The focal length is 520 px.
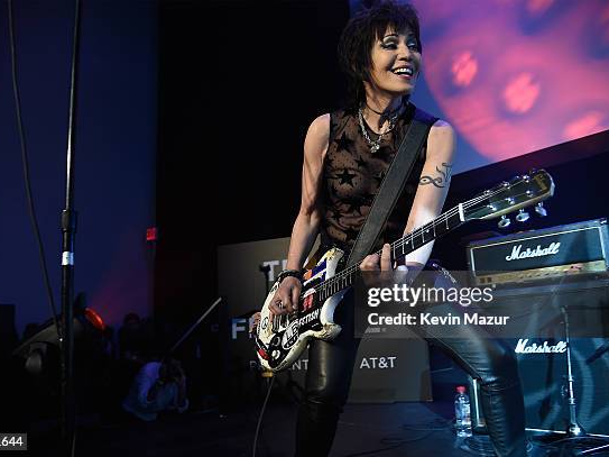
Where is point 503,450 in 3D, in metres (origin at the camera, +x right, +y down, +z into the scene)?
(0.63, 0.71, 1.67)

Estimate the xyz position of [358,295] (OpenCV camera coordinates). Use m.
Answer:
(0.20, 0.25, 1.93)

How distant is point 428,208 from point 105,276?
17.9ft

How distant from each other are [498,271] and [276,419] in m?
2.17

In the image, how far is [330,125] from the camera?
7.31 ft

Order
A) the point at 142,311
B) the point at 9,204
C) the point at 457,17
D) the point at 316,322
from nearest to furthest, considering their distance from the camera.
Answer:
the point at 316,322
the point at 457,17
the point at 9,204
the point at 142,311

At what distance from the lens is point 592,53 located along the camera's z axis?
361 cm

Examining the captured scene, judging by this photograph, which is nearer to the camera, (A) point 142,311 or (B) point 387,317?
(B) point 387,317

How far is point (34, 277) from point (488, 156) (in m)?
4.62

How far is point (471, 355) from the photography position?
171cm

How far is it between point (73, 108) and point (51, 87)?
4.69 m

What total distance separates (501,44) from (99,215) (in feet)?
16.0

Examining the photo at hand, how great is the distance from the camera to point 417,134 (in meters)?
2.02

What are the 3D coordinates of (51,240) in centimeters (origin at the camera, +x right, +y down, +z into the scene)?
(-280, 14, 569)

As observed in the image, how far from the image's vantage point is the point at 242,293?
5.49 m

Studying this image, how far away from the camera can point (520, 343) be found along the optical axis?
132 inches

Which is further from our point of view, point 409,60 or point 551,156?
point 551,156

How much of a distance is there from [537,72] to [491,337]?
2.77 metres

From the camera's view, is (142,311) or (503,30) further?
(142,311)

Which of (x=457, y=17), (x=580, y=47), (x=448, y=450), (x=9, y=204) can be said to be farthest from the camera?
(x=9, y=204)

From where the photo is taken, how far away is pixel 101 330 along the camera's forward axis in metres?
2.12

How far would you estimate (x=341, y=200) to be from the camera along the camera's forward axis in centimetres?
214

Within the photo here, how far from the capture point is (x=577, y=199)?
4.29 m
